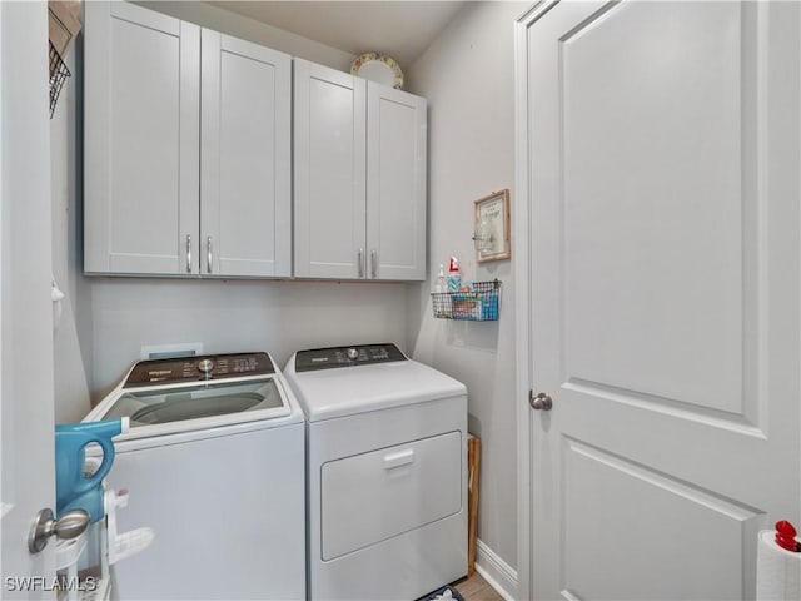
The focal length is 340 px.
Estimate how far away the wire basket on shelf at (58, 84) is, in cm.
89.3
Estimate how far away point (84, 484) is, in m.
0.732
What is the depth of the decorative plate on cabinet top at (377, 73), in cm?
214.5
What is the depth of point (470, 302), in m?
1.614
